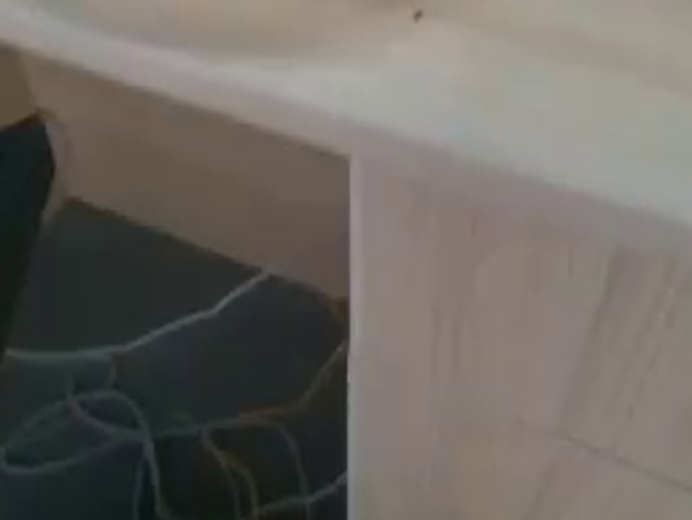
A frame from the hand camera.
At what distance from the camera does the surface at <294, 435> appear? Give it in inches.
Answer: 49.2
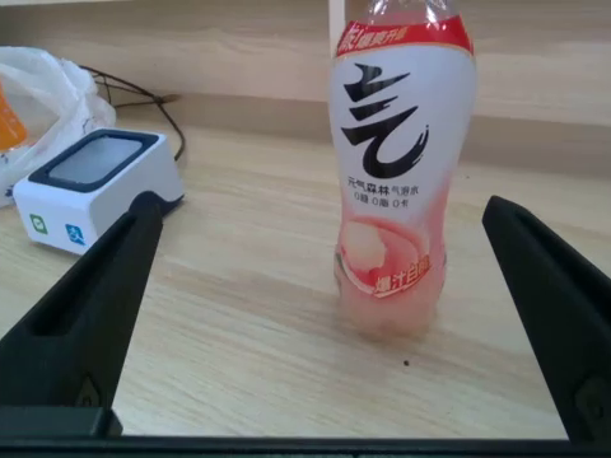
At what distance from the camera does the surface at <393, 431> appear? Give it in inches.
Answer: 8.5
